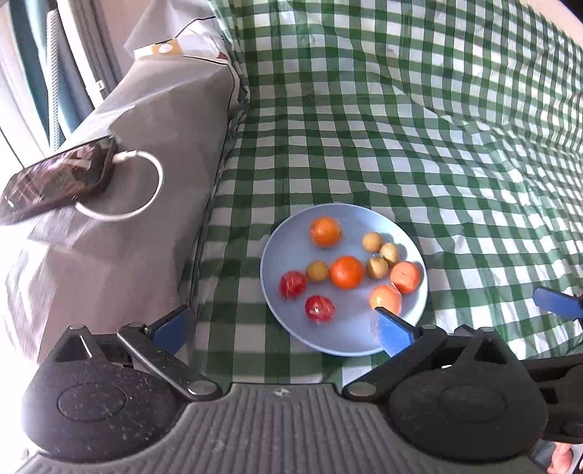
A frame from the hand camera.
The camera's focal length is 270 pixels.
Behind the spot at (174, 262), at a greater camera distance, sits the spot at (231, 212), by 14cm.
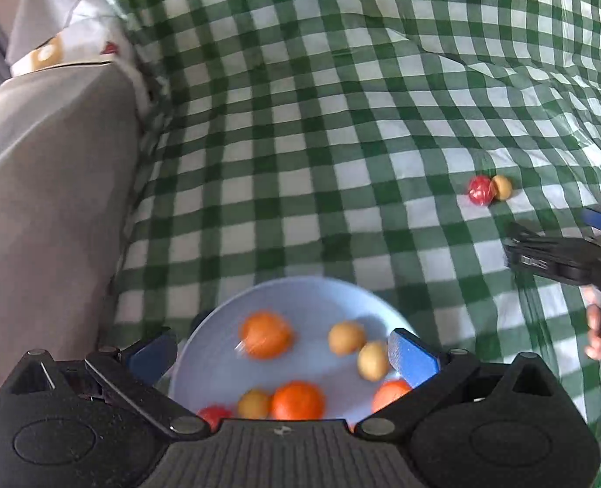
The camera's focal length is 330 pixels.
Behind the spot at (10, 200), at a greater camera distance, sits the spot at (551, 126), by 15cm.
